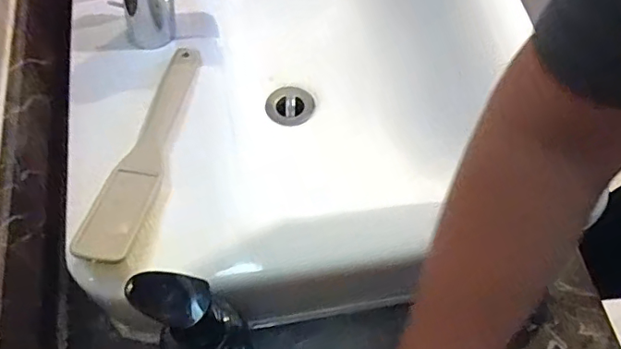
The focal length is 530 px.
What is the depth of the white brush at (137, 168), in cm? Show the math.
Edge pixels: (199, 57), (87, 263)
Real span parallel to the image plane ≈ 18.3 cm
Span in pixels = sqrt((199 - 87)^2 + (263 - 57)^2) = 234 px
Depth = focal length * real span / span in pixels = 530 * 18.3 / 234 = 41.4 cm
